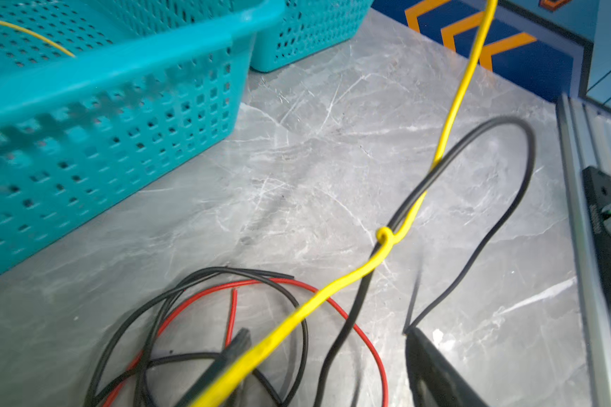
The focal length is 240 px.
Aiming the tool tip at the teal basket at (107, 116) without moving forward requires 10 centimetres to the left and 7 centimetres up.
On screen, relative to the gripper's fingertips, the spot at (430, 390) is lower.
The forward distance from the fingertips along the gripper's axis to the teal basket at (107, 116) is 5 centimetres.
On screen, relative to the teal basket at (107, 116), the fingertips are lower.
